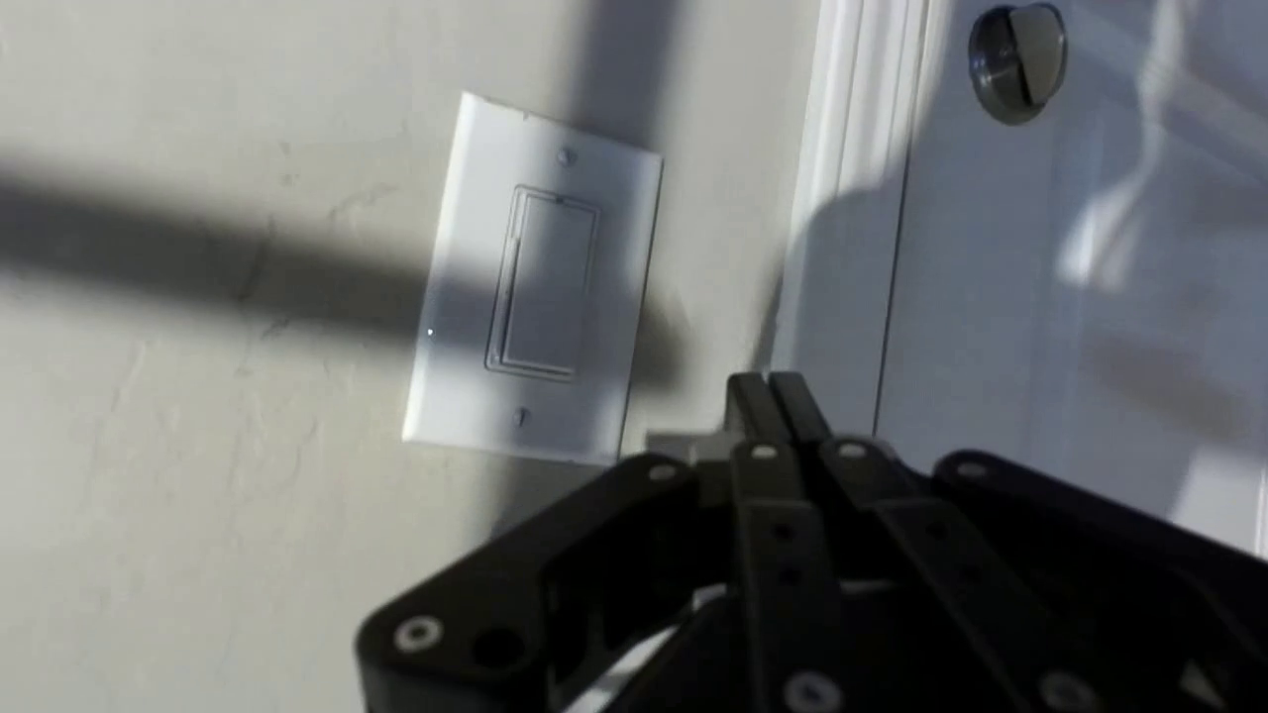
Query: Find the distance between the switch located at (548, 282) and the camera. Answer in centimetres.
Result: Approximately 26.8 centimetres
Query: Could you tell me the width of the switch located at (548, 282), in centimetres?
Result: Approximately 3.2 centimetres
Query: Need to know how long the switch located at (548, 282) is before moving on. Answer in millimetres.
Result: Approximately 67 millimetres
